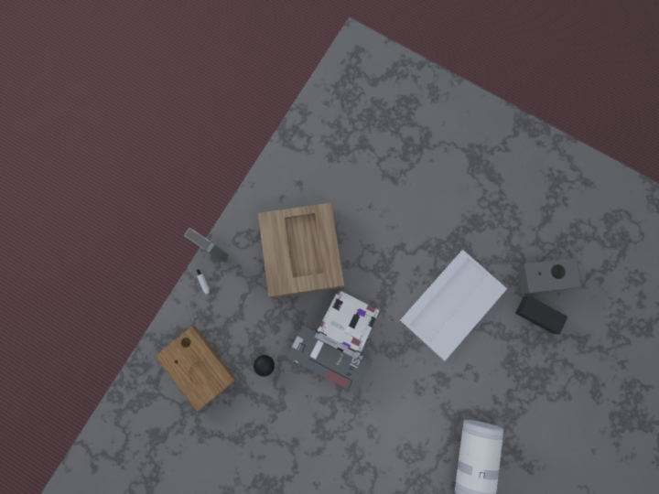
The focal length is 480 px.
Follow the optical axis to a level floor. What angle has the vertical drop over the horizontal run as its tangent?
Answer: Roughly 81 degrees
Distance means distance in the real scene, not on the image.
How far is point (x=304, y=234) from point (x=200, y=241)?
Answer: Roughly 0.18m
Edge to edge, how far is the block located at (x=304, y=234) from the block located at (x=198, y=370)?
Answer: Roughly 0.13m
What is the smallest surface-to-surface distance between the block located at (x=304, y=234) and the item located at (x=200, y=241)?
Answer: Roughly 0.06m
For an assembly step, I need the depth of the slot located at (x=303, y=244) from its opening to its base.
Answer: Roughly 0.01m
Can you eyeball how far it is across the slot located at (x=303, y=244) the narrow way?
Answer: Roughly 0.05m
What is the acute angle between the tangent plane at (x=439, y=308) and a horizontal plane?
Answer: Roughly 0 degrees
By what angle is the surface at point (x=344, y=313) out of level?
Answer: Roughly 23 degrees
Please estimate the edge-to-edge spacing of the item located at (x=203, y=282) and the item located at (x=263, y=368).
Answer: Roughly 0.14m
